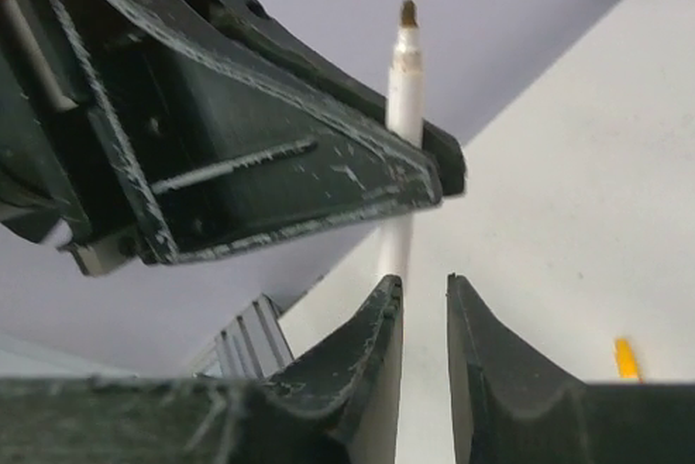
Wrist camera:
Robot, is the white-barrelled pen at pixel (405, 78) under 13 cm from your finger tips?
yep
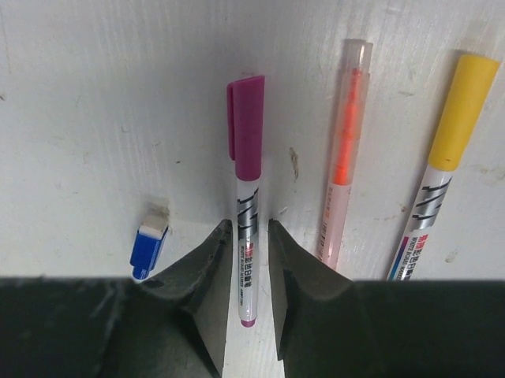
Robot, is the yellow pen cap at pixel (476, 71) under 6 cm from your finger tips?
nope
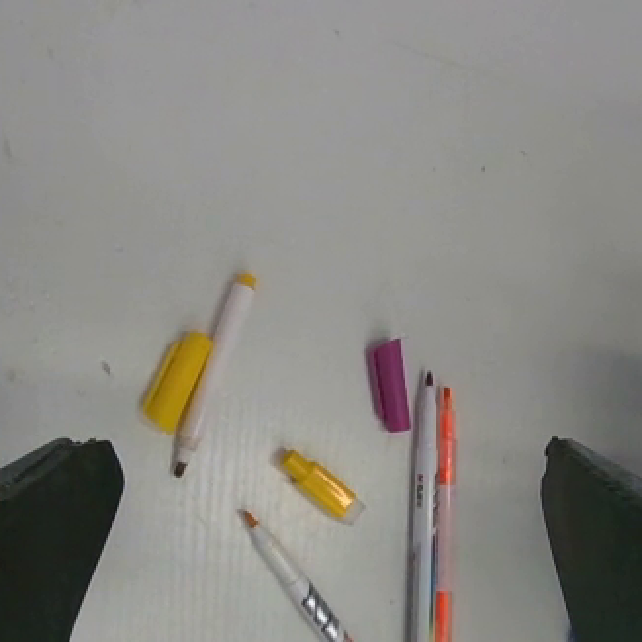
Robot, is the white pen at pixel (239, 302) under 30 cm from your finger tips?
yep
